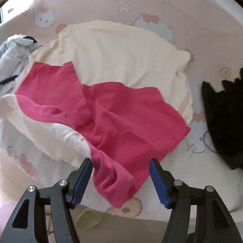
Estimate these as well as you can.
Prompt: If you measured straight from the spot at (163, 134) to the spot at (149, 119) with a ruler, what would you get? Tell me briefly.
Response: Around 3.5 centimetres, point to point.

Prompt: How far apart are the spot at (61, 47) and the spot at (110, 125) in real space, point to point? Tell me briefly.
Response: Estimated: 31.3 centimetres.

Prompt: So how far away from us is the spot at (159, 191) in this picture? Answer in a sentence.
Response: The spot at (159, 191) sits about 7.3 centimetres away.

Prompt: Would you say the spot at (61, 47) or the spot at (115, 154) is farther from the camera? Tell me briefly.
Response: Probably the spot at (61, 47).

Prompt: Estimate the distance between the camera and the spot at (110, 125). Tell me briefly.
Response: 17.6 centimetres or so.

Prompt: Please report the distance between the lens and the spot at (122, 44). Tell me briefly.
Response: Maybe 29.8 centimetres.

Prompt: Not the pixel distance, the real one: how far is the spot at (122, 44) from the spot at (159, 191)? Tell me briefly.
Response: Straight line: 36.8 centimetres.

